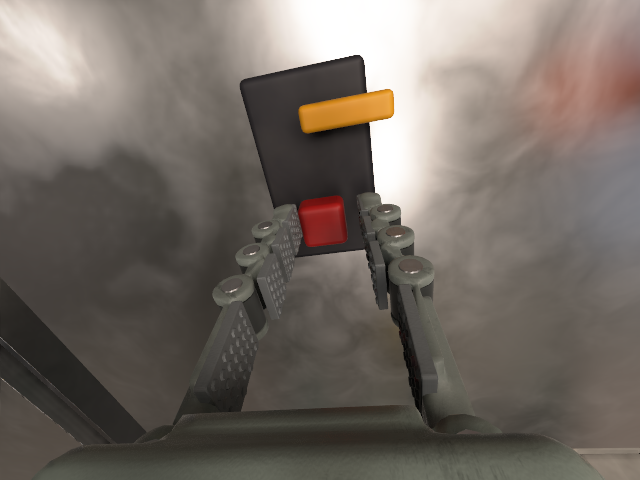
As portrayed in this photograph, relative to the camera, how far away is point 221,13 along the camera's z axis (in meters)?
0.162

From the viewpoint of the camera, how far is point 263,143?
0.164m

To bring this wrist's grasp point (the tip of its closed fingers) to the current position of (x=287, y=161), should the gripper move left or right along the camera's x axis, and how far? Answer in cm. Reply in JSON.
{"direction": "left", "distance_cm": 2.4}

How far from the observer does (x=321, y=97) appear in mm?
150

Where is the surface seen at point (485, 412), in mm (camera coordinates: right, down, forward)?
(213, 222, 350)

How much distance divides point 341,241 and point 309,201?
0.104ft

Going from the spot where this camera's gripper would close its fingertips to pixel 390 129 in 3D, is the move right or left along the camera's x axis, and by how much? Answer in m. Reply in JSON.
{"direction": "right", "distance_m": 0.045}

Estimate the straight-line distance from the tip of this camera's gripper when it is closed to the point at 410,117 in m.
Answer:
0.102

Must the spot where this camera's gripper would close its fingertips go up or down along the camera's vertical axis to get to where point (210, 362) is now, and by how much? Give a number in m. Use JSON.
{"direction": "down", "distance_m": 0.038}

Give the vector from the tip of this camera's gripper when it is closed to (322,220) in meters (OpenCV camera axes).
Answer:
(-0.003, -0.007, 0.013)

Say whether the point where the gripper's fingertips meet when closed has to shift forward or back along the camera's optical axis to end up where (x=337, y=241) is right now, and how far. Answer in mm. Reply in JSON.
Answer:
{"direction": "forward", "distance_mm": 20}

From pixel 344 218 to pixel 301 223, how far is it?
0.086ft

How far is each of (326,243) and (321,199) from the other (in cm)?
2.8

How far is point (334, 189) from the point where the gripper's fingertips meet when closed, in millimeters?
39

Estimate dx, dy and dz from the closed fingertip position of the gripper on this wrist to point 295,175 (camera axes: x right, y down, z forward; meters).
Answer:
(-0.020, -0.036, 0.023)

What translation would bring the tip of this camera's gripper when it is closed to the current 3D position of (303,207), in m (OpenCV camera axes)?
(-0.014, -0.014, 0.013)

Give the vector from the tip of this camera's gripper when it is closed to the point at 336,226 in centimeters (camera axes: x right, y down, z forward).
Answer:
(0.6, -0.3, 1.5)

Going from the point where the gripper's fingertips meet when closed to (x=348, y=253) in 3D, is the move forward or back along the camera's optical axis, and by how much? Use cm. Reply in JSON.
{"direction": "forward", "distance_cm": 9.2}

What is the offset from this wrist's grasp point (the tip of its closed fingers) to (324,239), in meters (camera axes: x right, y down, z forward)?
(-0.001, 0.005, 0.020)

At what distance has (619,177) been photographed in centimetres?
19.5
